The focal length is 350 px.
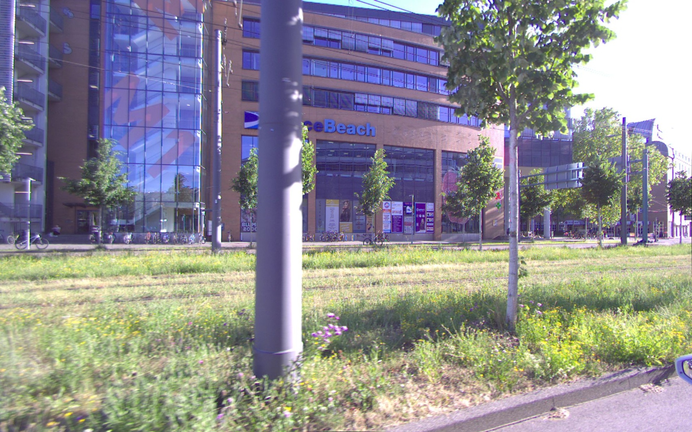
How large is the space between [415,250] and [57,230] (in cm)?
3219

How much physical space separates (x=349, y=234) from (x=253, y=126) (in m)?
36.0

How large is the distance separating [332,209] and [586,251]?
24029 millimetres

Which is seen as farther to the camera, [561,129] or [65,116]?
[65,116]

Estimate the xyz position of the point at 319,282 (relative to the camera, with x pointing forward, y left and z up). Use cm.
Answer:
(977, 82, -170)

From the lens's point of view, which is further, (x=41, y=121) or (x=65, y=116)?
(x=65, y=116)

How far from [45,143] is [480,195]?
38291 mm

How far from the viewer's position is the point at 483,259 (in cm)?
1638

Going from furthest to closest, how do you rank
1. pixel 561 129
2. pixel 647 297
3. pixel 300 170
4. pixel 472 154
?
pixel 472 154 > pixel 647 297 > pixel 561 129 > pixel 300 170

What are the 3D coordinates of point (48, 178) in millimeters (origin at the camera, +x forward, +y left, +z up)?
(32894, 27827, 3633)

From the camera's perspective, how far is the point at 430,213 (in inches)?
1658

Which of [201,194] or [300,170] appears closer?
[300,170]

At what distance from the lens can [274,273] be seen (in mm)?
11182

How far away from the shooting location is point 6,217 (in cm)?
2808

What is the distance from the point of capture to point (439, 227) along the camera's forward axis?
42234 mm

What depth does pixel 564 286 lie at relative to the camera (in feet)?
25.0

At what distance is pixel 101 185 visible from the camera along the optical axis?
22557 mm

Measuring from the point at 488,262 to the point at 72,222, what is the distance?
1441 inches

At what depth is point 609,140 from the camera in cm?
5410

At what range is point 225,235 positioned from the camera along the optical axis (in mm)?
35529

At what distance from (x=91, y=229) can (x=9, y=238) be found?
511cm

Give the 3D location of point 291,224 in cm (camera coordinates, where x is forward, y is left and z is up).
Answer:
(283, 45, -5)

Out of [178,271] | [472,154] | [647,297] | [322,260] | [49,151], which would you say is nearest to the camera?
[647,297]
